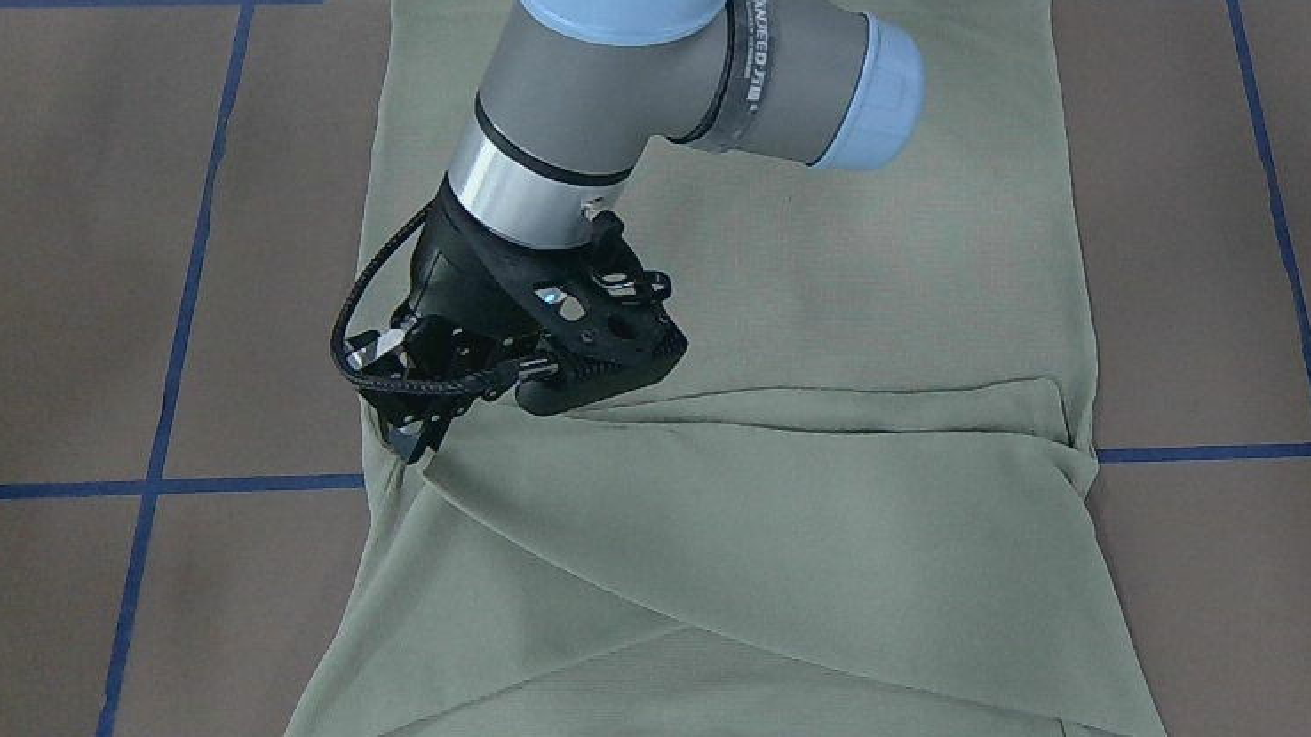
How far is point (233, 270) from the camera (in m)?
0.877
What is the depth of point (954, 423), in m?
0.835
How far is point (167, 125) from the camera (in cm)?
92.4
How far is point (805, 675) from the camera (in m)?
0.776
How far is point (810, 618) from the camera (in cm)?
78.6
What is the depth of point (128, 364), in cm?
84.4
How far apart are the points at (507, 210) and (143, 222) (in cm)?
49.9
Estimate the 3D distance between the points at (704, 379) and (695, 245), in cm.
10.6
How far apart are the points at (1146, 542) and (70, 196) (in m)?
0.806
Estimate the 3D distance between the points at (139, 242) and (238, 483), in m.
0.207
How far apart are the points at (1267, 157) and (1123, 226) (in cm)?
13.7
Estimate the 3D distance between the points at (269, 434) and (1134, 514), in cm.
58.8
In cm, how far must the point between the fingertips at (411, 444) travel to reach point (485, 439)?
13.7
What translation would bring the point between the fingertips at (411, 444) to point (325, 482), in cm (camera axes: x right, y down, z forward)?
-10.6, 4.1, 14.2
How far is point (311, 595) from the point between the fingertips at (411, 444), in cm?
18.5
